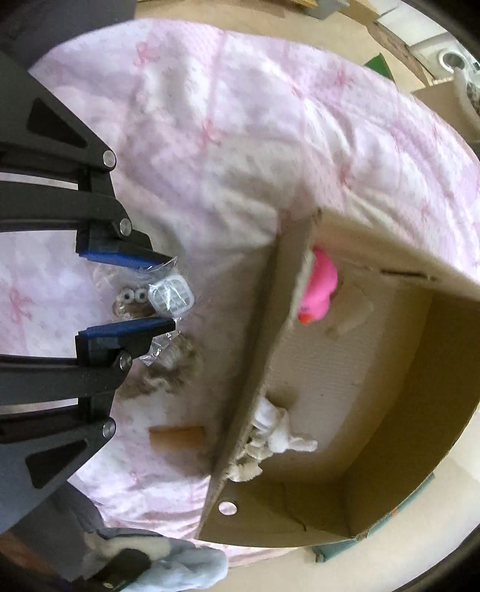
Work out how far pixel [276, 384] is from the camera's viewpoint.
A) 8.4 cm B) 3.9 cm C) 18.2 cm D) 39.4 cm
C) 18.2 cm
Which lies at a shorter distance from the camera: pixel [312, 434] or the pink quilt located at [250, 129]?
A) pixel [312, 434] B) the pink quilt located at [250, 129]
B) the pink quilt located at [250, 129]
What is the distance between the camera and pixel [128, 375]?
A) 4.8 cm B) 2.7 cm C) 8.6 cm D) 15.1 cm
D) 15.1 cm
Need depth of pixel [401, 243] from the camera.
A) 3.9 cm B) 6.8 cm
B) 6.8 cm
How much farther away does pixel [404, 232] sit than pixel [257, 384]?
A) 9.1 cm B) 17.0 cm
A) 9.1 cm
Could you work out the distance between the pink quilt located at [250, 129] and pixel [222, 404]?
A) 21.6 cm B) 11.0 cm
A) 21.6 cm
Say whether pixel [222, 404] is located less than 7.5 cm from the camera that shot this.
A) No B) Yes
A) No
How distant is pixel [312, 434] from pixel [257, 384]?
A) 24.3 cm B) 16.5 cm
B) 16.5 cm
